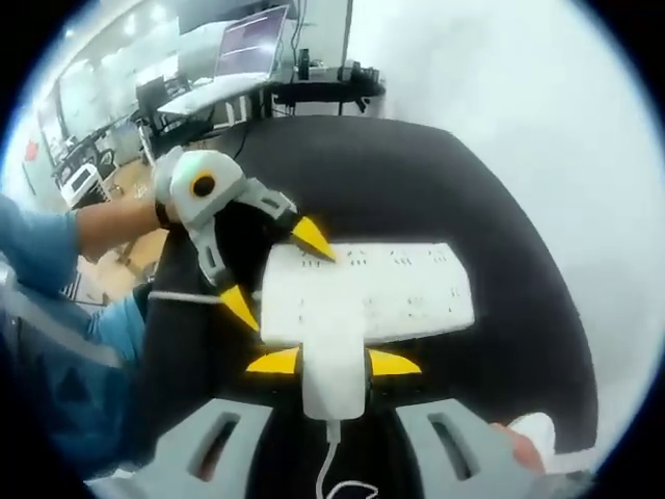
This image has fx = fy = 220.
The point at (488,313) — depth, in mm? About 213 mm from the camera.
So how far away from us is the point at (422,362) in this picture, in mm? Estimated at 181 mm.
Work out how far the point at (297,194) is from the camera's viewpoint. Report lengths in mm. Looks like 314 mm.
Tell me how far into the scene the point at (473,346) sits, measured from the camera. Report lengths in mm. Looks like 188 mm.
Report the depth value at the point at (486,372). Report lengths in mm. About 168 mm from the camera.
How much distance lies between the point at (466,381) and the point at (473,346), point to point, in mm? approx 40 mm
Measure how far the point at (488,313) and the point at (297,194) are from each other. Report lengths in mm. About 308 mm apart.
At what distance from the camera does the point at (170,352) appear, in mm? That's 164 mm.
